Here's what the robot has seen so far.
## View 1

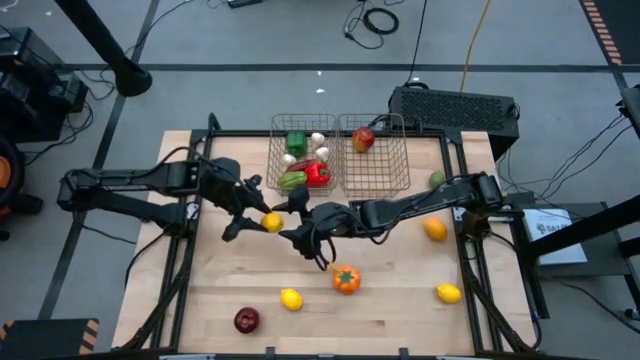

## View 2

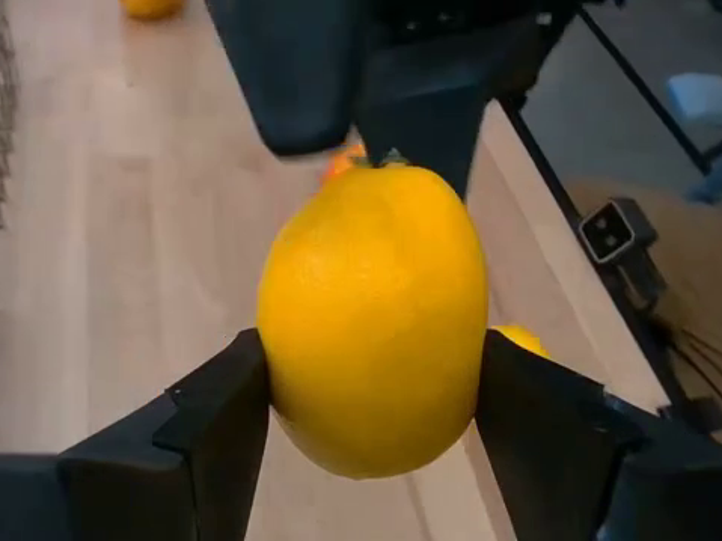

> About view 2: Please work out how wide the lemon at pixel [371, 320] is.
4.4 cm
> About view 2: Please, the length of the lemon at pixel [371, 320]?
6.2 cm
